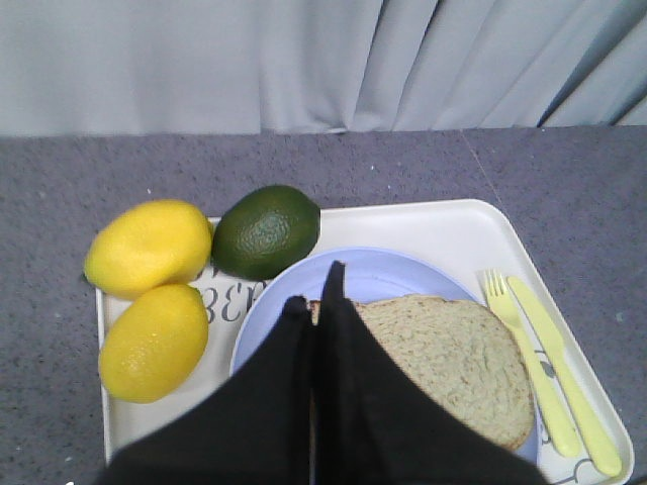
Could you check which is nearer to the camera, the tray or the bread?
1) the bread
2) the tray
1)
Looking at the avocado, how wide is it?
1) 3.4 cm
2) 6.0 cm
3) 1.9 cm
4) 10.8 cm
2)
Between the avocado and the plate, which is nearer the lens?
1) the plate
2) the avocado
2)
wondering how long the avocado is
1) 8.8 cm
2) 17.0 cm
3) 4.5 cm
1)
